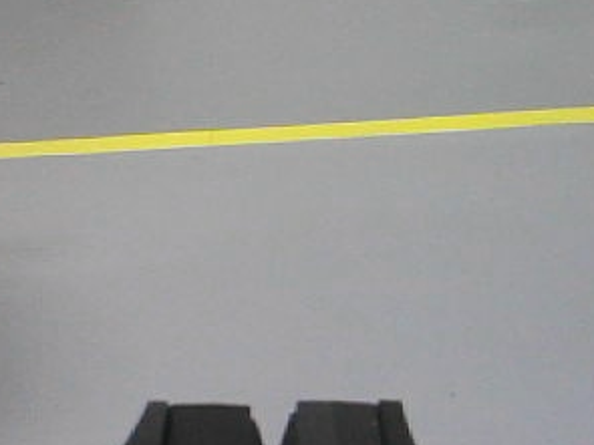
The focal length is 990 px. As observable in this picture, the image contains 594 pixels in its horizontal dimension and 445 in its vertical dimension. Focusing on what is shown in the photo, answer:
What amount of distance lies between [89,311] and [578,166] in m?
0.861

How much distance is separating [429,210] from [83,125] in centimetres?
71.9

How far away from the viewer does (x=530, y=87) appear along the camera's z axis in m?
1.957

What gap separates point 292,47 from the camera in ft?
7.056

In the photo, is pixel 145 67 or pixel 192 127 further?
pixel 145 67

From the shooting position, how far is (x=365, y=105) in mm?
1941

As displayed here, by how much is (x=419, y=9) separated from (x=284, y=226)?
0.849m

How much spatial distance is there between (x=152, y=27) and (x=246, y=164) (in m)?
0.640

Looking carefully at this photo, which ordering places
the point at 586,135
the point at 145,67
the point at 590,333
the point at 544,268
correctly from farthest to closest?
the point at 145,67 → the point at 586,135 → the point at 544,268 → the point at 590,333

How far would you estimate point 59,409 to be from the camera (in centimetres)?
133.7

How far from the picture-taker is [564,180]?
5.563 feet

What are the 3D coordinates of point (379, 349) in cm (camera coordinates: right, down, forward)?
(11.5, 17.8, 139.5)

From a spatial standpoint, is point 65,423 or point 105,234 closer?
point 65,423

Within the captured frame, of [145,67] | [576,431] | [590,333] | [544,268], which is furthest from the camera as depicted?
[145,67]

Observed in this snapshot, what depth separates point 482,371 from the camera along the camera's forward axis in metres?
1.351

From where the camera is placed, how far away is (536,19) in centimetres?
219.4

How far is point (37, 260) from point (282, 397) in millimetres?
512

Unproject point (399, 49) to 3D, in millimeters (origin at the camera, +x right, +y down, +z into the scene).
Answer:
(218, -369, 2122)

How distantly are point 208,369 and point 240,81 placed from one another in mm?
828

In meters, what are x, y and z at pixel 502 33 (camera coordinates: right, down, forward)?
(0.440, -0.407, 2.149)

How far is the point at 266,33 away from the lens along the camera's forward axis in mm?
2213

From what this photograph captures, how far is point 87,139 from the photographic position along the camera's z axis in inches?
74.53

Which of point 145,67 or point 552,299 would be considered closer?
point 552,299
